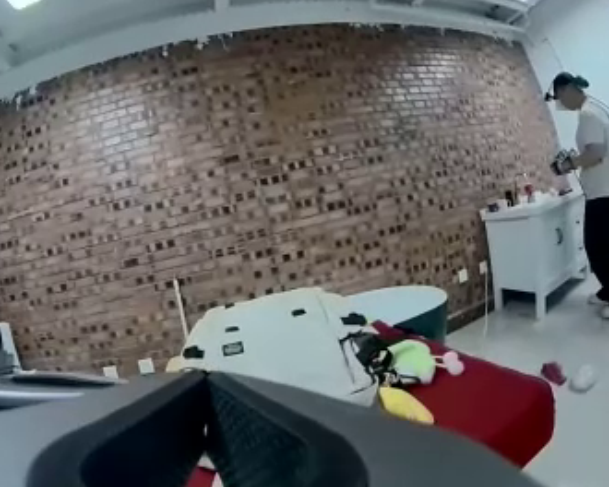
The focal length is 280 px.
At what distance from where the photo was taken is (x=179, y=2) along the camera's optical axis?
4.802 ft

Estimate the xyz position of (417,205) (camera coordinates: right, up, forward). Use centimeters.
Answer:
(79.7, 25.4, 199.6)

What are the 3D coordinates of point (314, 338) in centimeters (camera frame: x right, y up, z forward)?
(2.4, -18.0, 53.3)

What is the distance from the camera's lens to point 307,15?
5.780ft

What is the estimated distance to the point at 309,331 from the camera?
1.820ft

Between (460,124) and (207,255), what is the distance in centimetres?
219.6

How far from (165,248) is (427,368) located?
1.42 meters

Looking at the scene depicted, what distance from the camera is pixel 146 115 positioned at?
1.41 metres

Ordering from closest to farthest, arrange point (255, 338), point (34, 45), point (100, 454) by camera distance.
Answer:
point (100, 454), point (255, 338), point (34, 45)

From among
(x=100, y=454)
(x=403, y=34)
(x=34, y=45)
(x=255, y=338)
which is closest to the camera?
(x=100, y=454)

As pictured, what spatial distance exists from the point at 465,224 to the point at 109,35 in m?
2.92

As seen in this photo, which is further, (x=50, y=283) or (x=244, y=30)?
(x=244, y=30)

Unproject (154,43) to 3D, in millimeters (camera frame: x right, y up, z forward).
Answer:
(-904, 1361, 1410)

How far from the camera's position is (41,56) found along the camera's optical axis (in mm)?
1128

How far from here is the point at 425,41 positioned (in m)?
2.11

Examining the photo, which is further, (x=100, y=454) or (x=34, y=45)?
(x=34, y=45)

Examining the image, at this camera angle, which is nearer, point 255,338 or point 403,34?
point 255,338

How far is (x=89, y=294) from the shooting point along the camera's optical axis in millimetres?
1300

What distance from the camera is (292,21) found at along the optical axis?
1.72 m

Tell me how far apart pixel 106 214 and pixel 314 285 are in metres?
1.34

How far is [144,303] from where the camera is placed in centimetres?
141.7

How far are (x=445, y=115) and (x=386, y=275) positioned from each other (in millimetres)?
1349

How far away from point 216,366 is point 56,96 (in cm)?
198.5
